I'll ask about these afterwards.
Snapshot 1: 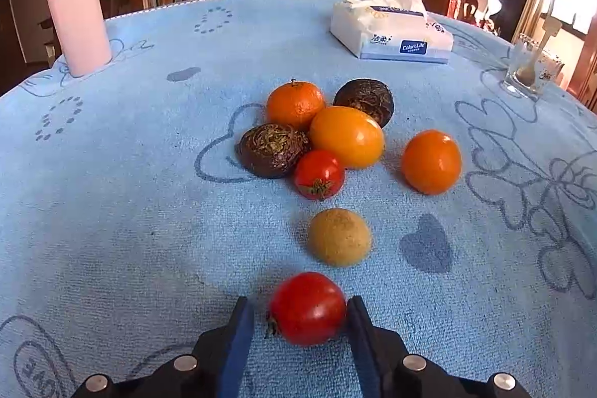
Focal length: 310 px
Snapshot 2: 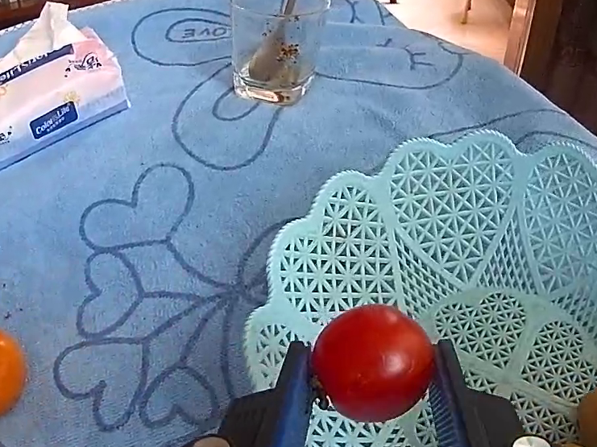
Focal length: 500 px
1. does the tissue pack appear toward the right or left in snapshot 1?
Right.
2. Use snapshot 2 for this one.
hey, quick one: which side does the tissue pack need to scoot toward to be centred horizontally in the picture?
Right.
